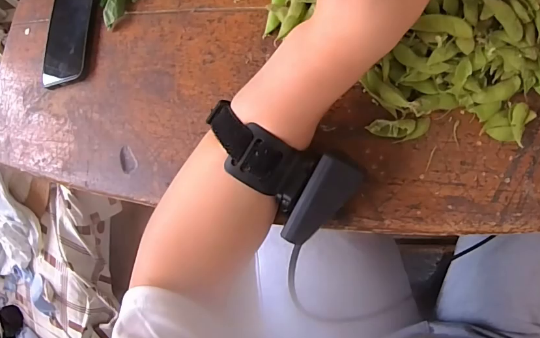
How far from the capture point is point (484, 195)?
26.3 centimetres

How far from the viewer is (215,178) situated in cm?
25.7

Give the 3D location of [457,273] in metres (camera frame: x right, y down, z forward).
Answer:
(0.239, 0.148, 0.484)

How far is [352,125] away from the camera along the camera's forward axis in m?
0.297

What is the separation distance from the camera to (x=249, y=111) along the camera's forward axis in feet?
0.826

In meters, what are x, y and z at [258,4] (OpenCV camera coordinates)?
(-0.015, -0.141, 0.333)

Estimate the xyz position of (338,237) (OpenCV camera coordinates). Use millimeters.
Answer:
(84, 88, 505)

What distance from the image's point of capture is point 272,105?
23.9 cm

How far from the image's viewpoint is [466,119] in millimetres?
270

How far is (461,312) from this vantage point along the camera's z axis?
450mm

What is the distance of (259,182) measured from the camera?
0.823 ft

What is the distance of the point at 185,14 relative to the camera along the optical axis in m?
0.356
